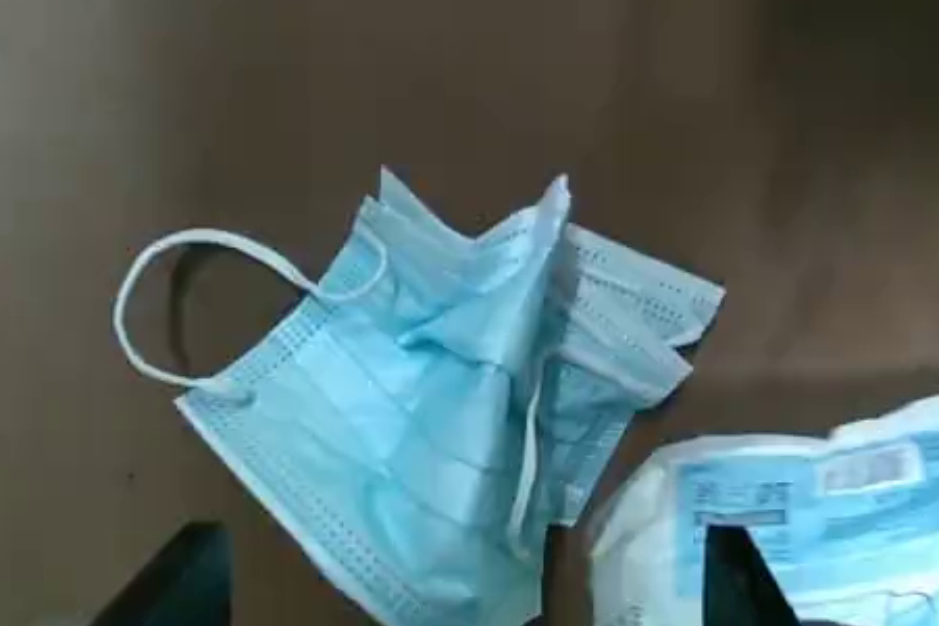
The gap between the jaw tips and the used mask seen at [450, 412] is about 0.036 m.
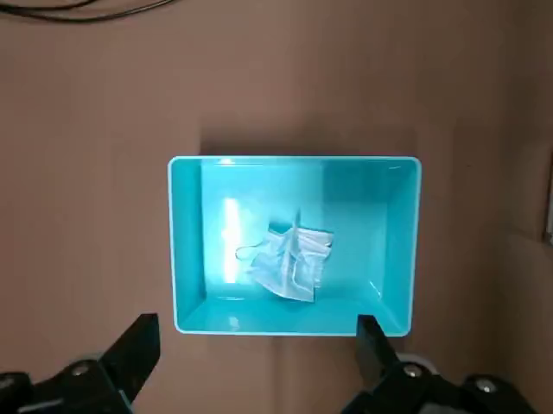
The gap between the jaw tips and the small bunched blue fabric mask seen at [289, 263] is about 0.335 m.
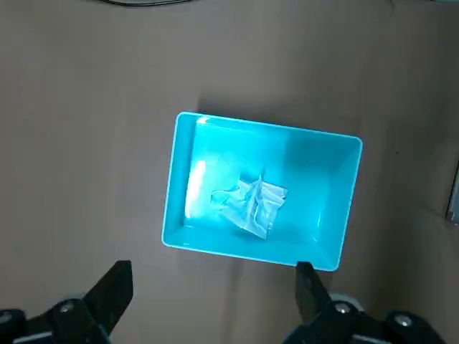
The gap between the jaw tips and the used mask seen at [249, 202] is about 0.381 m.
